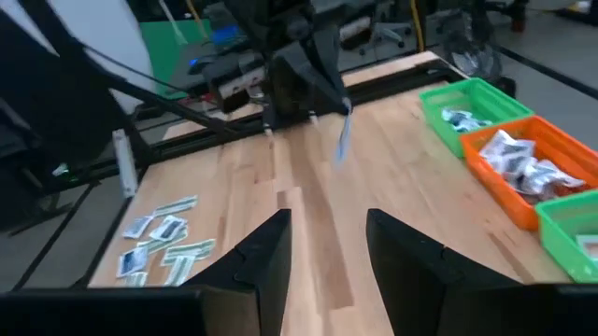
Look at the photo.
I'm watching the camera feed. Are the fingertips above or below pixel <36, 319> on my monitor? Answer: above
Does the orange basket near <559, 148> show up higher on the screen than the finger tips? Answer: yes
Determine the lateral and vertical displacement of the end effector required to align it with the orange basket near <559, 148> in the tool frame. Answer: 0.322 metres right and 0.059 metres down
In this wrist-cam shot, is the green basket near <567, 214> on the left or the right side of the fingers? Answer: right
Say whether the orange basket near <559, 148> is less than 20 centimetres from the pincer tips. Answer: no
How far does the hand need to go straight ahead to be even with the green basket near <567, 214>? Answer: about 0.184 metres
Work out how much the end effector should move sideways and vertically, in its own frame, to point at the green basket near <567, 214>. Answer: 0.267 metres right and 0.102 metres down
